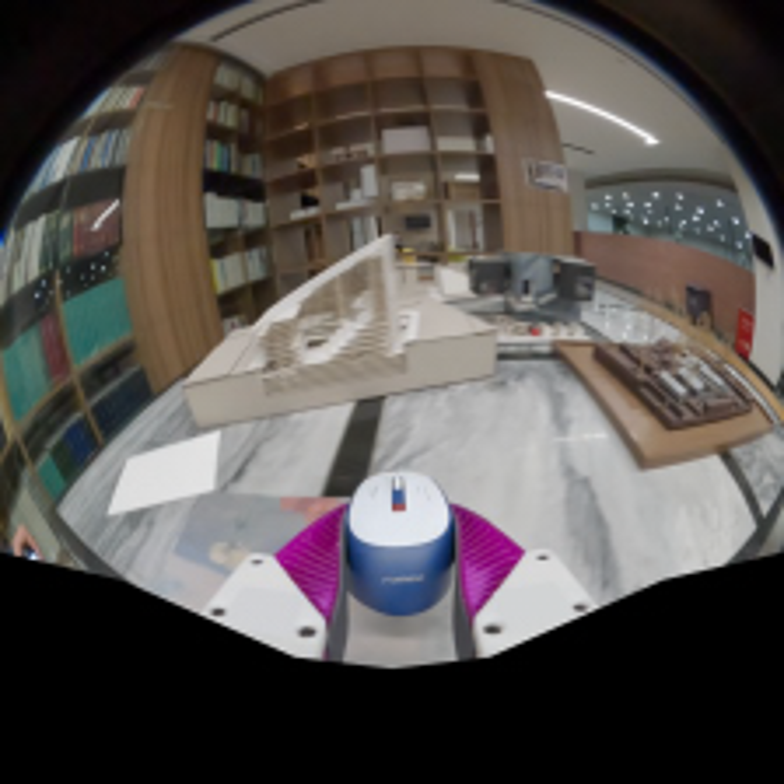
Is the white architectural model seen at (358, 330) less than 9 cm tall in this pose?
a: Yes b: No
b
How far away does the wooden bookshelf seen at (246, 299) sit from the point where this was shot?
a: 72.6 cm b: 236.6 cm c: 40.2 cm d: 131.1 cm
b
